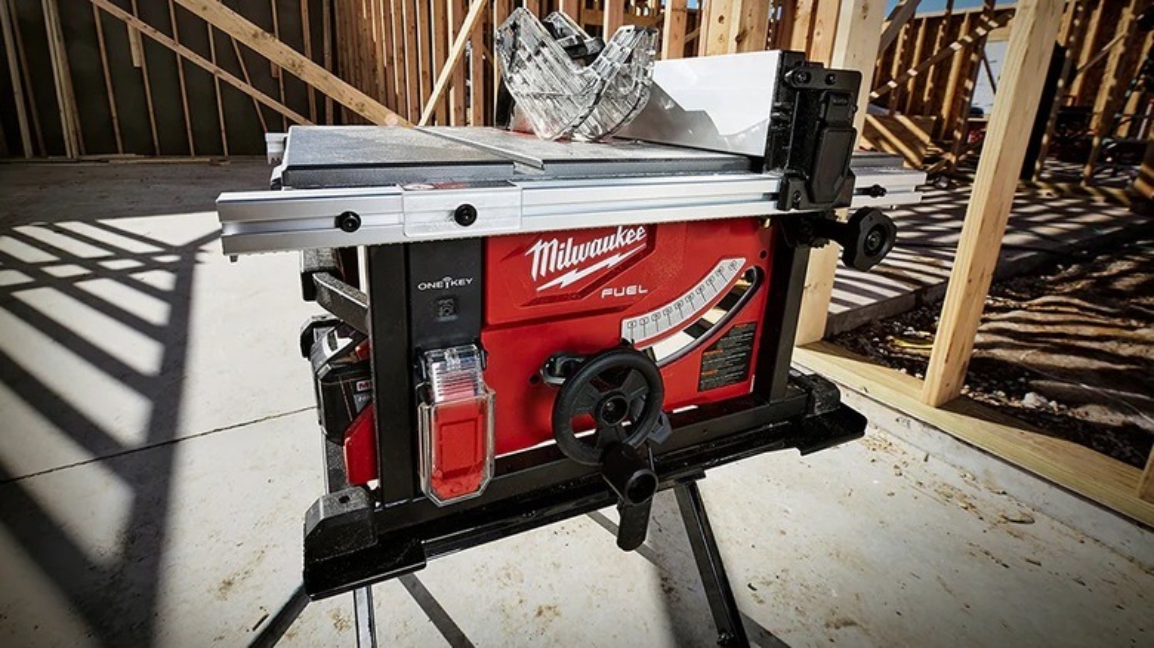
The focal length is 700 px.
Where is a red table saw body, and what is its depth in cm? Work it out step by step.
Location: (599, 304)
Edges: (481, 342), (768, 271)
Span in the image = sqrt((768 - 481)**2 + (342 - 271)**2) = 296 px
Physical span ~ 32.6 cm
Depth = focal length * physical span / span in the image = 700 * 32.6 / 296 = 77.1 cm
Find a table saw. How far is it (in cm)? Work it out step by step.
Location: (567, 306)
Edges: (318, 407), (922, 176)
Span in the image = sqrt((922 - 318)**2 + (407 - 176)**2) = 647 px
Physical span ~ 68.8 cm
Depth = focal length * physical span / span in the image = 700 * 68.8 / 647 = 74.4 cm
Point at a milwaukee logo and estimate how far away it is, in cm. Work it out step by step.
Location: (582, 255)
Edges: (531, 271), (644, 238)
Span in the image = sqrt((644 - 531)**2 + (271 - 238)**2) = 118 px
Physical span ~ 12.3 cm
Depth = focal length * physical span / span in the image = 700 * 12.3 / 118 = 73.0 cm
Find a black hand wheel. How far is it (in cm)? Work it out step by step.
Location: (608, 403)
Edges: (561, 449), (653, 361)
Span in the image = sqrt((653 - 561)**2 + (449 - 361)**2) = 127 px
Physical span ~ 13.5 cm
Depth = focal length * physical span / span in the image = 700 * 13.5 / 127 = 74.4 cm
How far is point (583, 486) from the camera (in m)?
0.804
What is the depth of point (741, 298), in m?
0.891
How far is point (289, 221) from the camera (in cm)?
55.8
